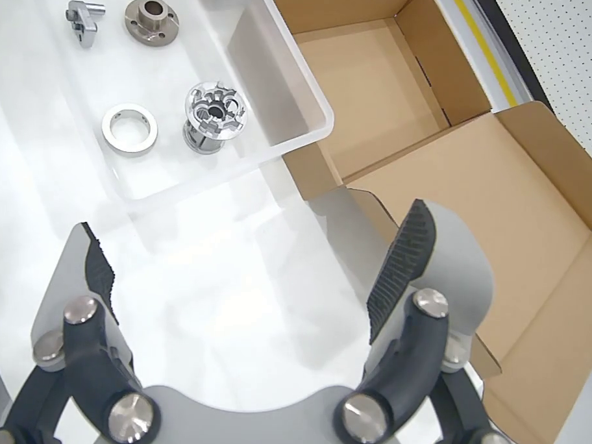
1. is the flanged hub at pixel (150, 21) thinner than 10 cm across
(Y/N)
Y.
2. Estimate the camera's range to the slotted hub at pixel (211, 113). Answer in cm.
27.9 cm.
